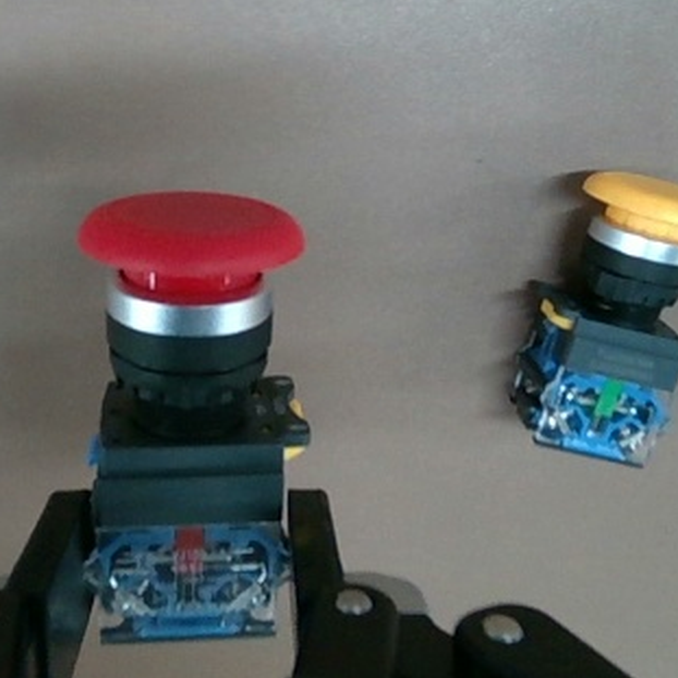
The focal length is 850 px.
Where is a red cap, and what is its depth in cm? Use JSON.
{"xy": [190, 236], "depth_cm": 14.5}
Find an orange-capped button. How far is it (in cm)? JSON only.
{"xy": [620, 323], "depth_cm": 23.3}
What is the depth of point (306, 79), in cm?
24.4
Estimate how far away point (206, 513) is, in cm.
15.0
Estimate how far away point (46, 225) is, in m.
0.256
